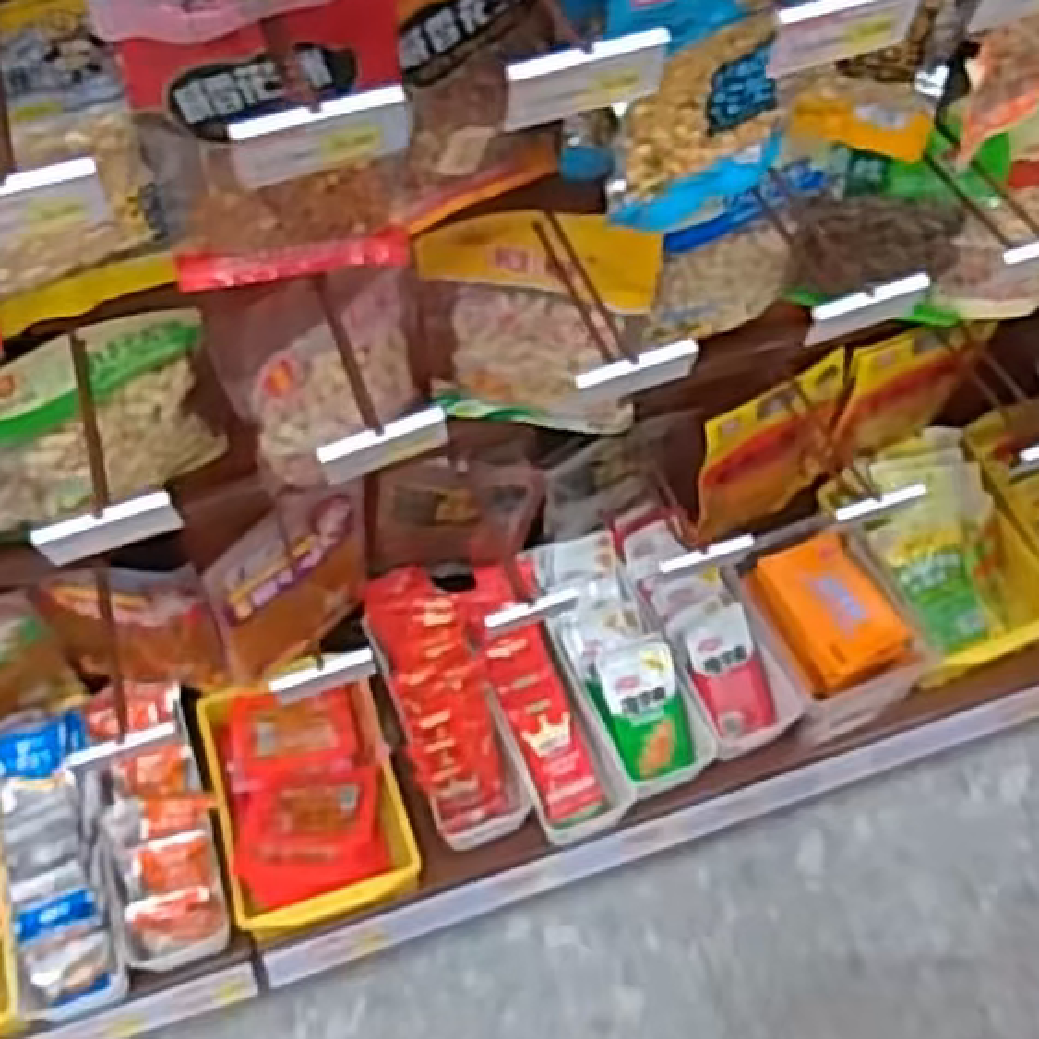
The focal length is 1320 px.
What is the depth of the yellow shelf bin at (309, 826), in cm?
129.5
